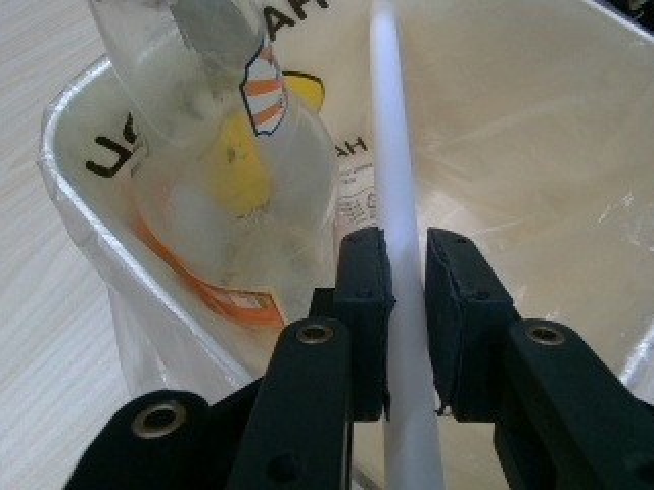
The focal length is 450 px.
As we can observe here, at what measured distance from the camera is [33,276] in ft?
0.858

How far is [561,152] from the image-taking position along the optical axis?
181 millimetres

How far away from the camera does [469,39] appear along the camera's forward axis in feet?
0.587

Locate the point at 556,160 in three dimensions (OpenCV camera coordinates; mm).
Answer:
(100, -37, 184)

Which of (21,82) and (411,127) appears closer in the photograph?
(411,127)

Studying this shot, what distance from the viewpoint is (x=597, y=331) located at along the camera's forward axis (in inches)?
4.37

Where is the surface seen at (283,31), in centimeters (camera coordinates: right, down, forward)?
(-1.6, -8.2, 17.2)

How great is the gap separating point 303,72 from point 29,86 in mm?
228

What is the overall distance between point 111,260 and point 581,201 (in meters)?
0.176

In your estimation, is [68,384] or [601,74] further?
[68,384]

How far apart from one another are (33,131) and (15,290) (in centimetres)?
10.9

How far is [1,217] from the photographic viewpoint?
0.278 meters

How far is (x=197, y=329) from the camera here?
93 millimetres

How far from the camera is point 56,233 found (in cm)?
27.2

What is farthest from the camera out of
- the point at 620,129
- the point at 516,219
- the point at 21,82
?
the point at 21,82

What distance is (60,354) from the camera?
0.799 ft

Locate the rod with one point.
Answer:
(391,154)

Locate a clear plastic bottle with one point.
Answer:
[225, 154]

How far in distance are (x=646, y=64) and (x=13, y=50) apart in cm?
38.7
